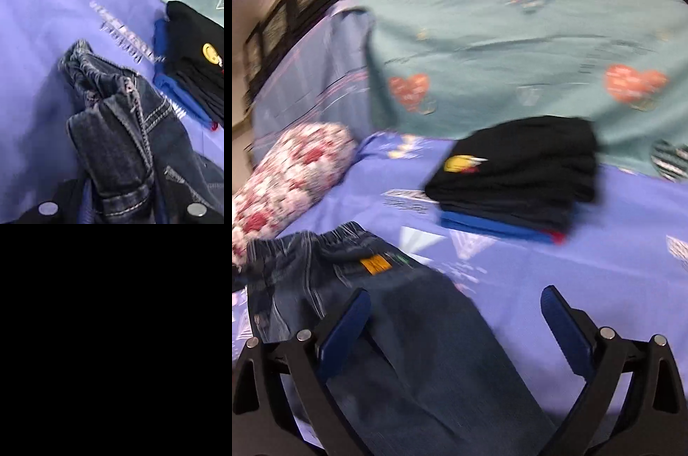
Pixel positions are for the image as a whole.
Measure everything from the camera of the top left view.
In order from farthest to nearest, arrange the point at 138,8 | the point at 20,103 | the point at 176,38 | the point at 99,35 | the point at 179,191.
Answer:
the point at 138,8
the point at 176,38
the point at 99,35
the point at 20,103
the point at 179,191

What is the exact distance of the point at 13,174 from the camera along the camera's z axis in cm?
20.4

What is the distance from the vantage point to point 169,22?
508 mm

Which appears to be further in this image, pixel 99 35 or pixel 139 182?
pixel 99 35

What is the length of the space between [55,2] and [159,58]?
224 millimetres

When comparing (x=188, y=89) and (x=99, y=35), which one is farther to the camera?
(x=188, y=89)

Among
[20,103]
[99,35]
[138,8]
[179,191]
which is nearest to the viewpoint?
[179,191]

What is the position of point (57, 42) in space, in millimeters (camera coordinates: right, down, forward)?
(-73, -91, 315)

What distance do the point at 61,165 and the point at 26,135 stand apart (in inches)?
1.81

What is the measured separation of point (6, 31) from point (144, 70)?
0.249 m

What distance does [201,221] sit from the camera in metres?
0.071

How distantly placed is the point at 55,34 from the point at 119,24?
0.485ft

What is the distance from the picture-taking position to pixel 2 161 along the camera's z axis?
0.662 ft

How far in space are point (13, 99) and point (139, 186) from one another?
18.1 centimetres

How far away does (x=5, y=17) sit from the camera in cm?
27.1

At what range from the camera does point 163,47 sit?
0.478m

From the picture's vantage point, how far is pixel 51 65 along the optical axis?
29.6 centimetres

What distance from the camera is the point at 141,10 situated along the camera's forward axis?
530 mm

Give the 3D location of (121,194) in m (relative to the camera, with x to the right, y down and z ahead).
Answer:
(0.004, 0.037, 0.107)

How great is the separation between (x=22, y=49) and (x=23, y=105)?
7.3 cm

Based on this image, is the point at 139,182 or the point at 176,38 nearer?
the point at 139,182

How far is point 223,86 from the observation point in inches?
16.51

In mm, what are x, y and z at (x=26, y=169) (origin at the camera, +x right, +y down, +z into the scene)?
(-79, 53, 215)
